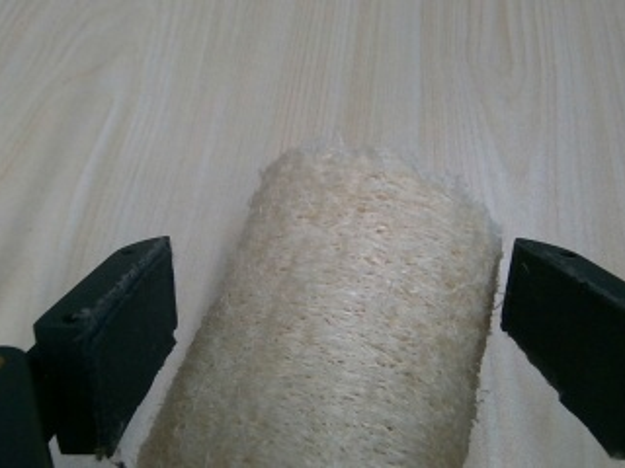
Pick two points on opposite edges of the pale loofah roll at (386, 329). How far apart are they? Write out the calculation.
Actual size ~ 5.5 cm
Edge pixels: (218, 302), (484, 345)
Size in the image = sqrt((484 - 218)**2 + (345 - 302)**2) = 269 px
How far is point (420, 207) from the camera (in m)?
0.085
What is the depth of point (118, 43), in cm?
18.5
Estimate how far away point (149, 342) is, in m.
0.082
